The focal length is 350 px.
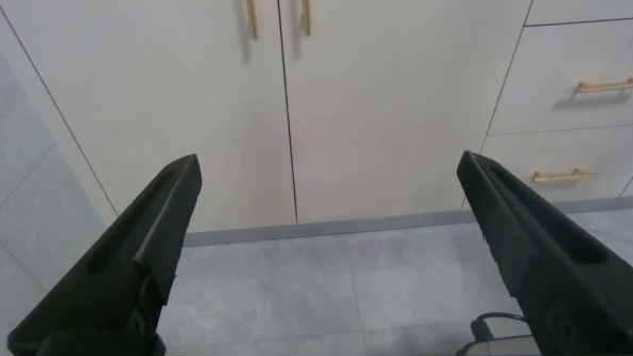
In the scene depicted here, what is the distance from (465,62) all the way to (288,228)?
23.51 inches

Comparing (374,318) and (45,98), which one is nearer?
(45,98)

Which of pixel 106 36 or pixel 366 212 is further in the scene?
pixel 366 212

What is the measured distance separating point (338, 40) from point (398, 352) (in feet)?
2.169

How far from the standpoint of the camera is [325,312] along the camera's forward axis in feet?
2.757

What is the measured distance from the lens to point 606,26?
638 mm

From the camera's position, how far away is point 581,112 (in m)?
0.767

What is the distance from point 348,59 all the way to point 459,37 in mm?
195

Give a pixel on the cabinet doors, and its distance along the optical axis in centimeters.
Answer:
[286, 92], 63.6 centimeters

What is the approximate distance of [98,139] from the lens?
640 millimetres

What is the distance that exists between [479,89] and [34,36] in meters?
0.764

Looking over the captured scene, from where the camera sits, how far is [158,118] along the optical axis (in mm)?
632

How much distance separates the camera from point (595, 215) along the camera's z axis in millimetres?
1027

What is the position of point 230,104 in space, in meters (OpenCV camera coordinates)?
(-0.158, -0.136, 0.636)

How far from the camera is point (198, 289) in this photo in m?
0.887

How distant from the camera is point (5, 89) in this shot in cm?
51.4

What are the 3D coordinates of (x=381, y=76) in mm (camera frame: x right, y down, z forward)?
(118, -185, 639)

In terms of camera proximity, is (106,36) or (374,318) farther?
(374,318)
